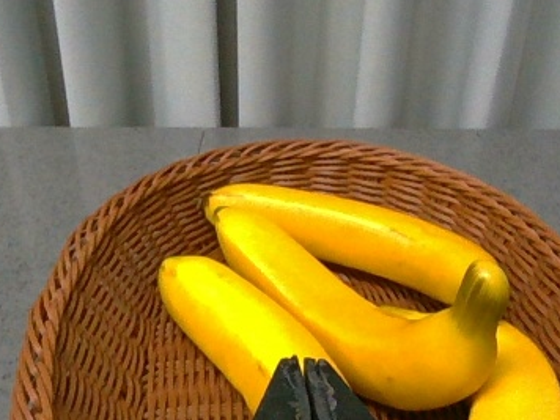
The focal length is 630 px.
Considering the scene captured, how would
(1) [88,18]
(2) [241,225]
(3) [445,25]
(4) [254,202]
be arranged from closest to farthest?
1. (2) [241,225]
2. (4) [254,202]
3. (1) [88,18]
4. (3) [445,25]

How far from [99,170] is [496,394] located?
39.2cm

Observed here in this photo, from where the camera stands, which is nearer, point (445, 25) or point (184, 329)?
point (184, 329)

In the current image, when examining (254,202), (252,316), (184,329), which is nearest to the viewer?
(252,316)

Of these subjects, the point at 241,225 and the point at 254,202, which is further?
the point at 254,202

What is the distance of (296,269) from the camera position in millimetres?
332

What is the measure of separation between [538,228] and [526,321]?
2.08 inches

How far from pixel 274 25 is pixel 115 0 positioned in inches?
6.14

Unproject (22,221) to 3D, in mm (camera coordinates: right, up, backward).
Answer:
(-195, -8, -459)

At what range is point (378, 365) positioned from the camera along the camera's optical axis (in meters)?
0.276

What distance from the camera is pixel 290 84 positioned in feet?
2.121

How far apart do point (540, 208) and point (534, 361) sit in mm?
253

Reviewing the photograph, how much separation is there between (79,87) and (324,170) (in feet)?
1.050

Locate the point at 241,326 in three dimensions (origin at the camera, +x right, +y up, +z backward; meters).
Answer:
(-0.018, -0.055, -0.291)

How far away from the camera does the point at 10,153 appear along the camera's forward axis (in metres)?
0.570

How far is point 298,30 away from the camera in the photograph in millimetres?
623

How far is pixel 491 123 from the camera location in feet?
2.169

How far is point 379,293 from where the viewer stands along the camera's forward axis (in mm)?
377

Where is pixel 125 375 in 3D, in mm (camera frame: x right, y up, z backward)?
(-75, -80, -296)

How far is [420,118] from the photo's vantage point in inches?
26.76

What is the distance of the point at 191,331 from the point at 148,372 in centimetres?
3.1

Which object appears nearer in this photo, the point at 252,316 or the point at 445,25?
the point at 252,316

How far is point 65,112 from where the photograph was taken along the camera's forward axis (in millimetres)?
661
